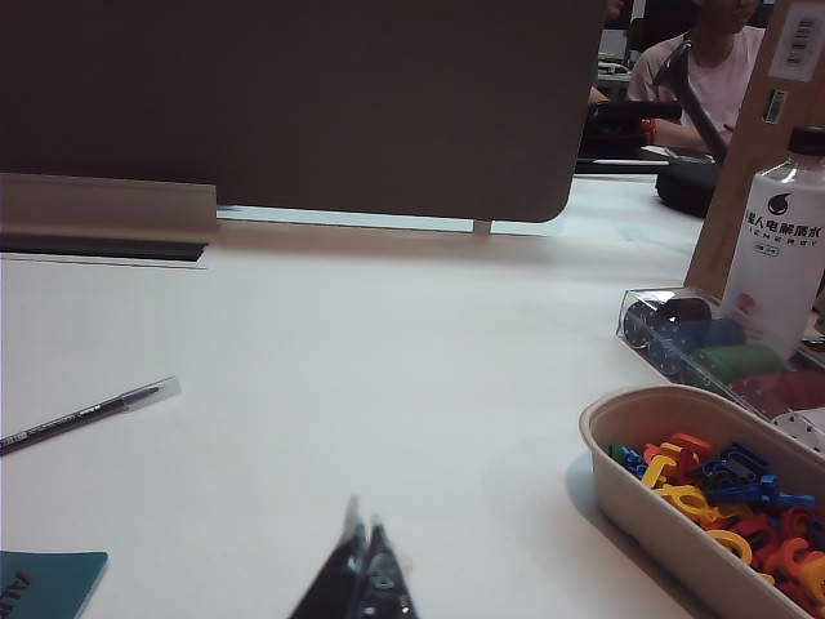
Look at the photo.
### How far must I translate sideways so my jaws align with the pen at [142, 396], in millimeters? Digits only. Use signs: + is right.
-178

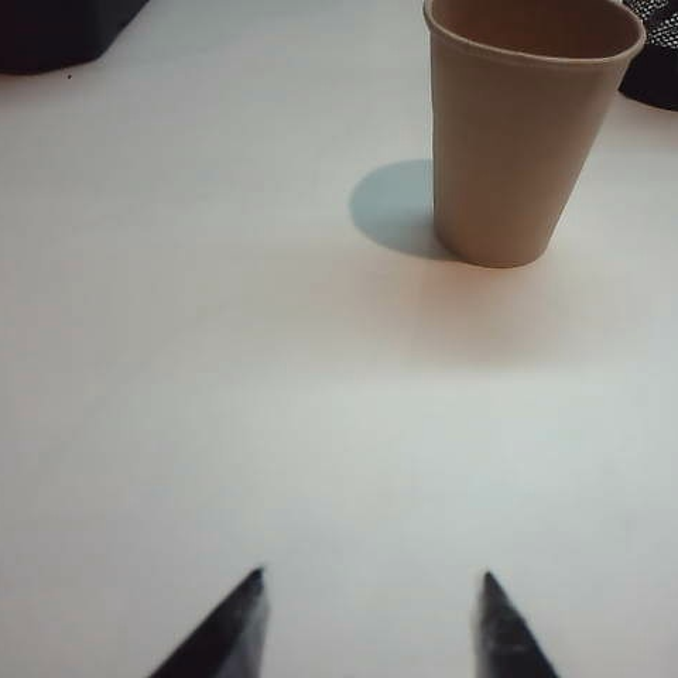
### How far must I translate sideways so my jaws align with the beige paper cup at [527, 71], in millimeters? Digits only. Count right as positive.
37

